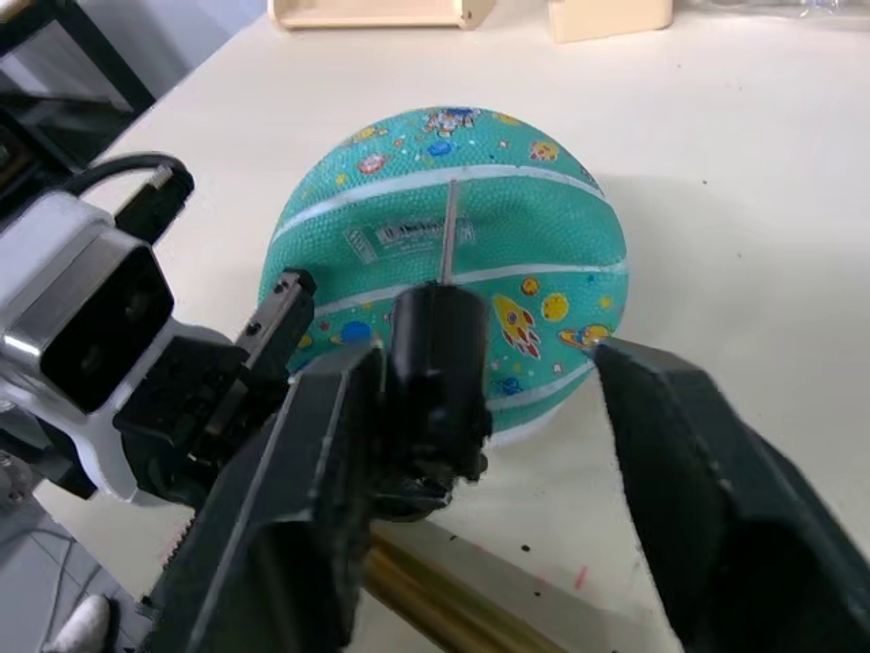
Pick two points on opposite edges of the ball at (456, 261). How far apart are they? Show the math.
Physical span ≈ 15.9 cm
Endpoints: (286, 203), (619, 318)
Apparent span = sqrt((619 - 286)^2 + (318 - 203)^2) = 352 px
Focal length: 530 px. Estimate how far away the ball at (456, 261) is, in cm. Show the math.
Depth = focal length * physical span / apparent span = 530 * 15.9 / 352 = 23.9 cm
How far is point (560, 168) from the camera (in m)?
0.213
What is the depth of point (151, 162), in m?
0.177
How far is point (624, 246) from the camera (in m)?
0.220
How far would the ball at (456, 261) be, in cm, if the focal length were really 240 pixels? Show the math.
Depth = focal length * physical span / apparent span = 240 * 15.9 / 352 = 10.8 cm
